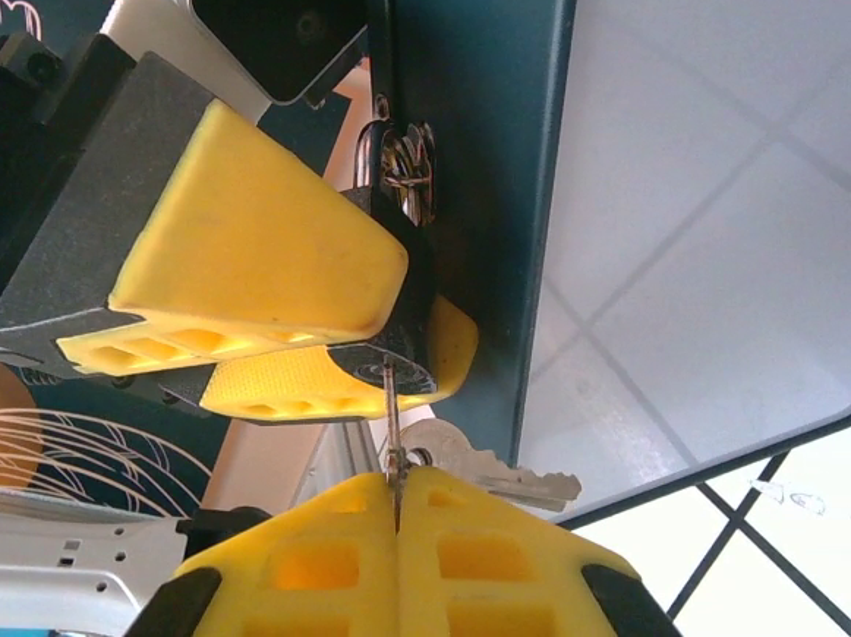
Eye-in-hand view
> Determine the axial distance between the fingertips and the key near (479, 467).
Only counting the approach direction, the key near (479, 467) is forward of the fingertip plane by 0.008 meters.
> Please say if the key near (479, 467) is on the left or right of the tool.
Compared with the jaws, the key near (479, 467) is off to the right.
